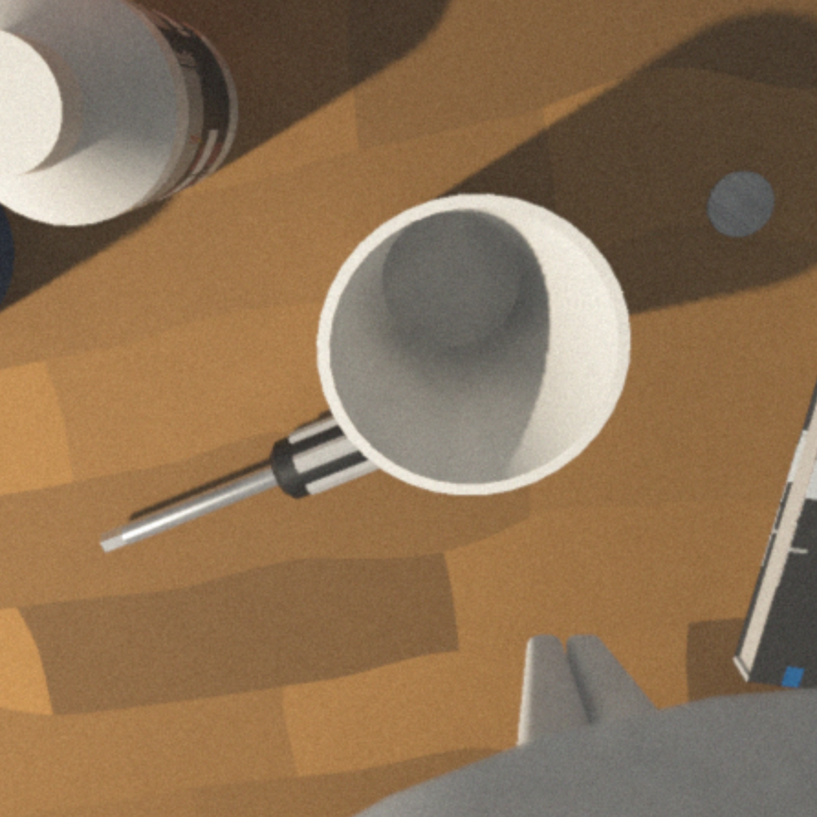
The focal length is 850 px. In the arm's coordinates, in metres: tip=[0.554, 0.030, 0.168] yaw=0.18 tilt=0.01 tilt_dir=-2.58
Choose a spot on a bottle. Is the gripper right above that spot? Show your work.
Bottle: pixel (77, 101)
Where the gripper would land: (452, 288)
Offset right in the image ≈ -0.089 m
Offset up in the image ≈ 0.066 m
Image right, in the arm's axes = (cos(yaw), sin(yaw)) = (cos(0.18), sin(0.18)) = (0.984, 0.179)
Image up, in the arm's axes = (-sin(yaw), cos(yaw)) = (-0.179, 0.984)
Move = offset right * image right + offset up * image up = -0.089 * (0.984, 0.179) + 0.066 * (-0.179, 0.984) = (-0.099, 0.049) m
Target = tip + move = (0.554, 0.030) + (-0.099, 0.049) = (0.455, 0.079) m
Length of the move = sqrt((-0.099)^2 + 0.049^2) = 0.110 m
Lined up (within 0.02 m)? 0.110 >= 0.02, so no
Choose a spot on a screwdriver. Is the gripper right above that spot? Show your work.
Screwdriver: pixel (292, 469)
Where the gripper would land: (452, 288)
Offset right in the image ≈ -0.059 m
Offset up in the image ≈ -0.060 m
Image right, in the arm's axes = (cos(yaw), sin(yaw)) = (cos(0.18), sin(0.18)) = (0.984, 0.179)
Image up, in the arm's axes = (-sin(yaw), cos(yaw)) = (-0.179, 0.984)
Move = offset right * image right + offset up * image up = -0.059 * (0.984, 0.179) + (-0.060) * (-0.179, 0.984) = (-0.047, -0.070) m
Target = tip + move = (0.554, 0.030) + (-0.047, -0.070) = (0.507, -0.040) m
Length of the move = sqrt((-0.047)^2 + (-0.070)^2) = 0.084 m
Lined up (within 0.02 m)? 0.084 >= 0.02, so no
